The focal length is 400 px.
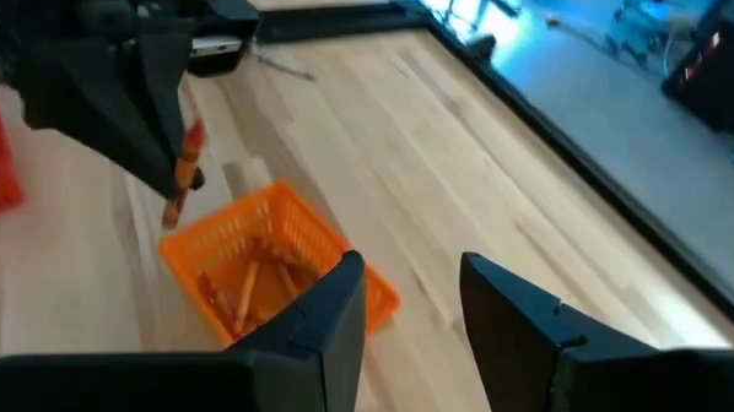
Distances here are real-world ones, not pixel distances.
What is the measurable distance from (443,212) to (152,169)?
30.3cm

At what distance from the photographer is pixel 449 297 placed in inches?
14.40

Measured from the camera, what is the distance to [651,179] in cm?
193.2

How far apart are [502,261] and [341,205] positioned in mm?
174

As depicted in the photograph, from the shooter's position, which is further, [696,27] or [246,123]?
[696,27]

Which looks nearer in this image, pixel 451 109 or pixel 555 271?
pixel 555 271

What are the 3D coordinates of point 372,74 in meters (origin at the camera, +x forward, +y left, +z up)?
(0.582, -0.009, 0.194)

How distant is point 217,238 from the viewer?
33.2cm

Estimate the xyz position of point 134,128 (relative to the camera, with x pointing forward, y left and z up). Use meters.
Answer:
(0.189, 0.109, 0.037)

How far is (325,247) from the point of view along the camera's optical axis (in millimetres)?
336

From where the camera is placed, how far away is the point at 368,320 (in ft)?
0.955

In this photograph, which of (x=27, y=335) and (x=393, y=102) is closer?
(x=27, y=335)

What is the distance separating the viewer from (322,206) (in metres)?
0.413

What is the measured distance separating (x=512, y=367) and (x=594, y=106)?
266.0 centimetres

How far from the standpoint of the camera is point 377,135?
0.497 metres

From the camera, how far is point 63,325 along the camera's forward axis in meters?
0.305

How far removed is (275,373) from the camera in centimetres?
3.7

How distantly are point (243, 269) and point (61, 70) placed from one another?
21.2 cm

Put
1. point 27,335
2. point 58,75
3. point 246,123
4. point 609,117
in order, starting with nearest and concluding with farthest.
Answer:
point 58,75
point 27,335
point 246,123
point 609,117

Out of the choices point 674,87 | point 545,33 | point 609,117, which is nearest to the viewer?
point 609,117

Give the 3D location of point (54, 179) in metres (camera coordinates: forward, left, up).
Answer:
(0.387, 0.298, 0.025)

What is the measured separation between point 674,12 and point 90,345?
4088 mm

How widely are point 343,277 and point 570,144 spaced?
52.5cm
